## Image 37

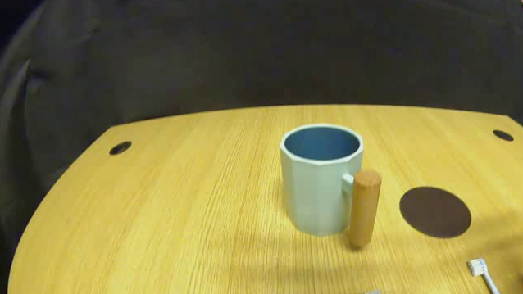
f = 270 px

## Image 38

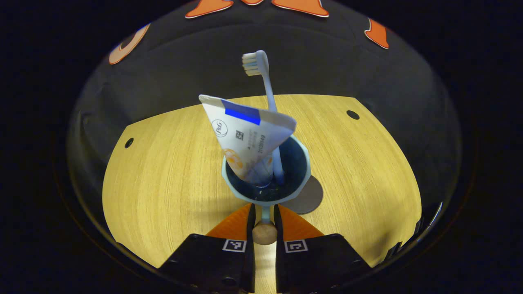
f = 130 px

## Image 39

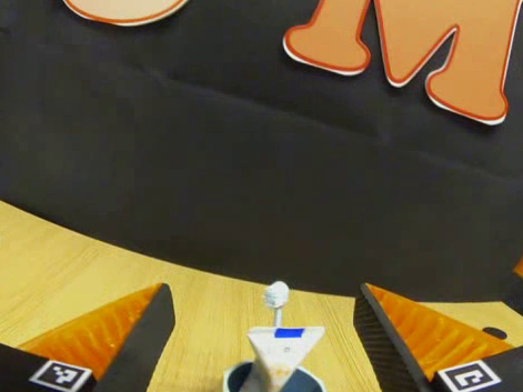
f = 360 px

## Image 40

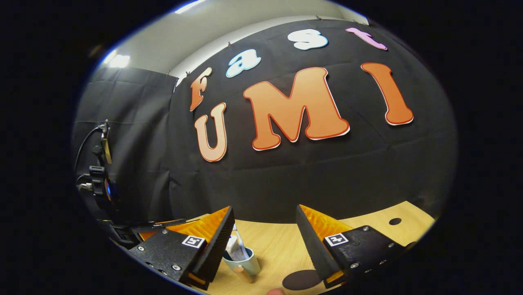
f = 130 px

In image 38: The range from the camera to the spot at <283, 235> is 8 cm.
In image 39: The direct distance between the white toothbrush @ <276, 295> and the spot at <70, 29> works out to 55 cm.
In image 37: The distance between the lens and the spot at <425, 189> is 28 cm.
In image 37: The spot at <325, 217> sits 23 cm from the camera.
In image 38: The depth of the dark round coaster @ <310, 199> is 20 cm.
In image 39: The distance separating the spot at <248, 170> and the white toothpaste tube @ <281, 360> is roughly 38 cm.
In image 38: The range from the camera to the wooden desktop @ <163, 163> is 25 cm.
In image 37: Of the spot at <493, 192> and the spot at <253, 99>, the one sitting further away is the spot at <253, 99>.
